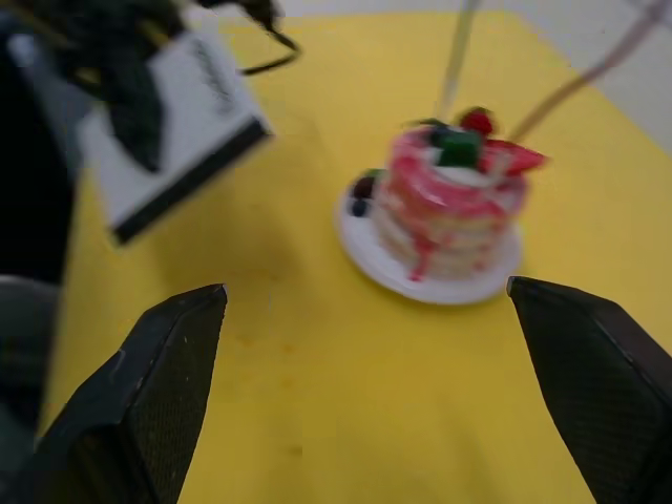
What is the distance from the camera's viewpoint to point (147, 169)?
17.6cm

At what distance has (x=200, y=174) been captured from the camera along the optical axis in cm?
17.2

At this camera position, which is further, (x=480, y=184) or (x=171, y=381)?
(x=480, y=184)

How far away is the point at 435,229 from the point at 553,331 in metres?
0.143

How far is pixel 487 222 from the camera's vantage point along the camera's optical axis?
0.216 m

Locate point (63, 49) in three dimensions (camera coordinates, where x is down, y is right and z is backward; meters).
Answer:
(-0.094, -0.129, -0.191)

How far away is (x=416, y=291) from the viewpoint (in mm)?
239

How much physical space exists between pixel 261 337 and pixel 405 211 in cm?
10.5

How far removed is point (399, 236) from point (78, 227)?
0.666 ft

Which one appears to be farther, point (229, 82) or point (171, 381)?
point (229, 82)

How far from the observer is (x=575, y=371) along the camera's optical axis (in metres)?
0.076

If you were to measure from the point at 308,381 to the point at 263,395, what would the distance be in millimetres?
24

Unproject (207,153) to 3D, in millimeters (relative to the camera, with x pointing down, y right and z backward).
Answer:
(-39, -54, -170)

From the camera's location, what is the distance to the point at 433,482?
0.611 ft

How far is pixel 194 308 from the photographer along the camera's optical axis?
0.081 m

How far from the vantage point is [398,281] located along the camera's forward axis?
0.789 ft

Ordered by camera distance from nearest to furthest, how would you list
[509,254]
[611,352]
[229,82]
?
[611,352] < [229,82] < [509,254]

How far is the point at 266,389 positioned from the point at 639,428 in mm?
172

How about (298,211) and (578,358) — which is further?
(298,211)

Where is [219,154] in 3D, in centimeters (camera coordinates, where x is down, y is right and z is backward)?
(-3.9, -4.8, -16.9)

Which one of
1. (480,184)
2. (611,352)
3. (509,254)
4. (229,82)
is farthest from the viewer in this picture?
(509,254)

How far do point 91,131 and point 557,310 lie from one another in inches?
8.28

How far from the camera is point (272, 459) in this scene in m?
0.187
